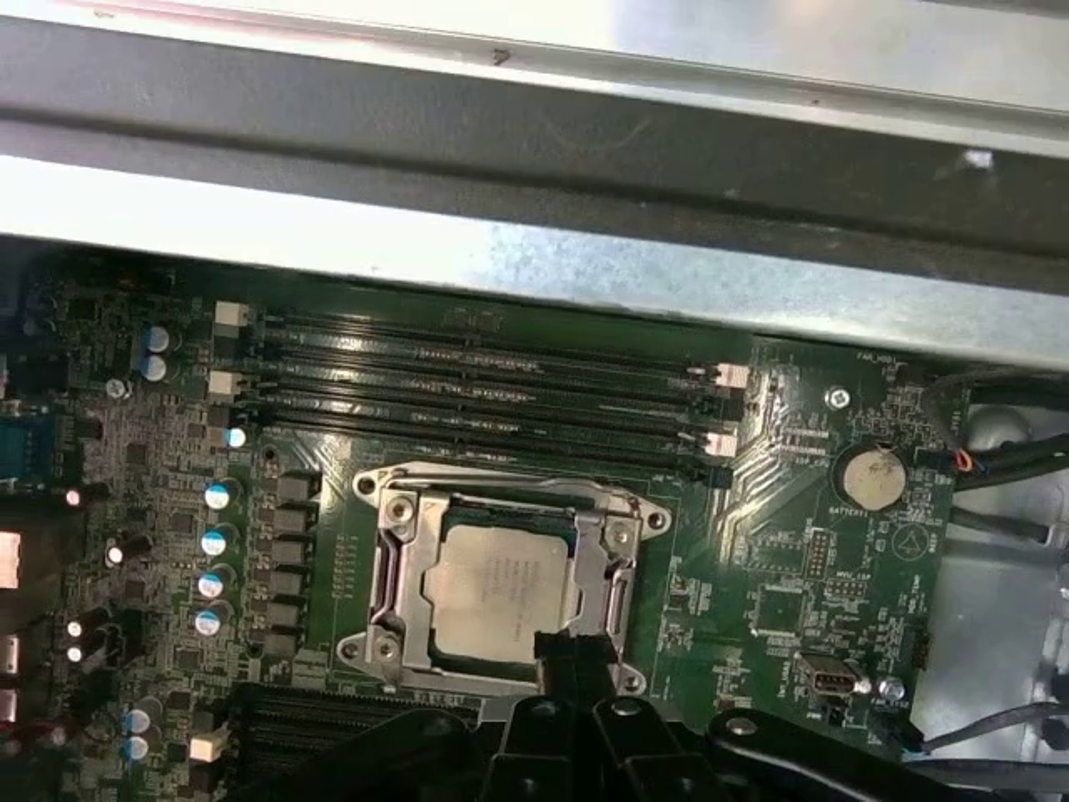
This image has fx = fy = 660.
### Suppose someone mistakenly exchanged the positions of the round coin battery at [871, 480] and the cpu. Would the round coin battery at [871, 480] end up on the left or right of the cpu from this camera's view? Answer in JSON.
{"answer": "left"}

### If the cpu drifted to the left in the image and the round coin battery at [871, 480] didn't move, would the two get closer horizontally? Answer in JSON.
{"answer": "no"}

